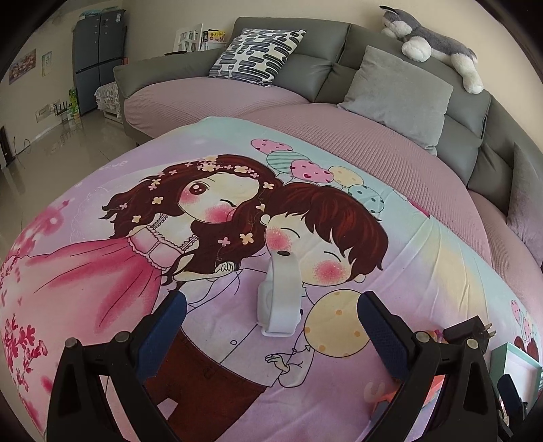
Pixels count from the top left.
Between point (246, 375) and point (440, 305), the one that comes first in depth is point (246, 375).
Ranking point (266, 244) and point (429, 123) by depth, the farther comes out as point (429, 123).
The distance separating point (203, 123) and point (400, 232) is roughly 389 mm.
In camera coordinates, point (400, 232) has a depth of 232 mm.
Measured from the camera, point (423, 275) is 192 mm away.
